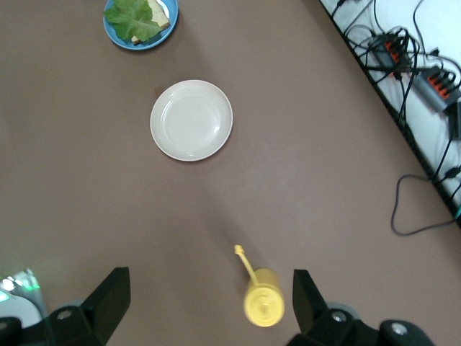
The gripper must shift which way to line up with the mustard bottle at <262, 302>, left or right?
right
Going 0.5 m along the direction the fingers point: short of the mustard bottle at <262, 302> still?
no
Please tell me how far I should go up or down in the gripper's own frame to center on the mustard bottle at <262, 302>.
down 0.177 m
